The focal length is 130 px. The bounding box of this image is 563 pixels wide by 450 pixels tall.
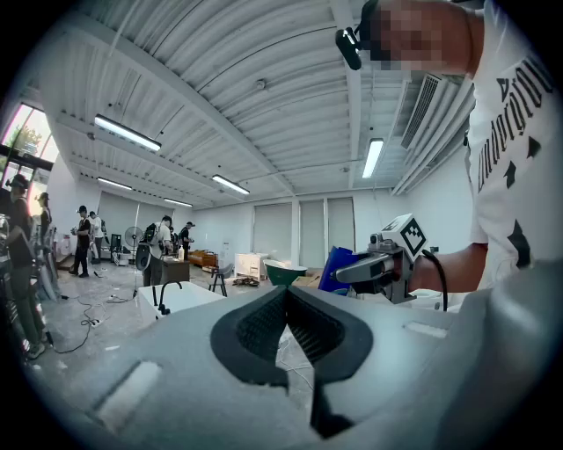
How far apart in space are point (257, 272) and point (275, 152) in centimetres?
340.9

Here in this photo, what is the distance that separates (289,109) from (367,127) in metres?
1.182

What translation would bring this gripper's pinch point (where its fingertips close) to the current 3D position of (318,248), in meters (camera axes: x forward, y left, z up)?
(3.895, -1.054, -0.716)

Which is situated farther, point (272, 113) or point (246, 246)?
point (246, 246)

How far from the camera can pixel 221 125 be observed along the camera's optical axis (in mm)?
1486

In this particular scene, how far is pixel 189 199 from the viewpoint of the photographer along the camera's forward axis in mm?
4685

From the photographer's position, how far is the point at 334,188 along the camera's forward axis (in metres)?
3.689

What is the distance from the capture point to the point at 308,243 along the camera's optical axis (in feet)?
13.580

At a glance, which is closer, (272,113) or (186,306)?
(186,306)

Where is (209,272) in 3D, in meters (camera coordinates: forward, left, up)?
(4.185, 2.599, -1.747)

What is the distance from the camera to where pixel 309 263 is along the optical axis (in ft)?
13.280

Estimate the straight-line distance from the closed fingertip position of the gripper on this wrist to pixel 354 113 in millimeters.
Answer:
2006

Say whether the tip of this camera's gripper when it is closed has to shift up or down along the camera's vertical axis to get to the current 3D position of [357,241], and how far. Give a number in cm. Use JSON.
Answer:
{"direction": "down", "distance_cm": 45.9}

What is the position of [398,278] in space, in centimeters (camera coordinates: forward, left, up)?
(18.3, -20.5, -9.7)

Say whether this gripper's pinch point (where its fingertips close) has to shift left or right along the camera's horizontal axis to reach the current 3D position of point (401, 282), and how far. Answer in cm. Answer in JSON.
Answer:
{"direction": "right", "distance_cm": 19.8}

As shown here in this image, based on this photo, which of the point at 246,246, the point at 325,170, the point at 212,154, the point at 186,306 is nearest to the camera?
the point at 186,306

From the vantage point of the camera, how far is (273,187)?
4.136 meters

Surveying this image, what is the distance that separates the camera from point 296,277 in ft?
10.910

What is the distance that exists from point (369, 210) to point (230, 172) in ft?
13.004

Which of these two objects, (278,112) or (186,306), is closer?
(186,306)

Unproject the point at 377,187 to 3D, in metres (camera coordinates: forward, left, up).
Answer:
(3.197, -2.622, 1.002)

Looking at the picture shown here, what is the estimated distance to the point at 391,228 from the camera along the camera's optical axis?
21.9 centimetres

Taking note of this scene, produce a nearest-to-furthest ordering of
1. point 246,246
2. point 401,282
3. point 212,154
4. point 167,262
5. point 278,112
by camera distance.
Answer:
point 401,282 < point 278,112 < point 167,262 < point 212,154 < point 246,246

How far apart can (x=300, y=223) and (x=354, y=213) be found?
1692 millimetres

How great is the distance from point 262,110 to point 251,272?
13.553 feet

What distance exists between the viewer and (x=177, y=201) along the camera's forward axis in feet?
14.015

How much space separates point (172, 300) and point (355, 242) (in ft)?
13.471
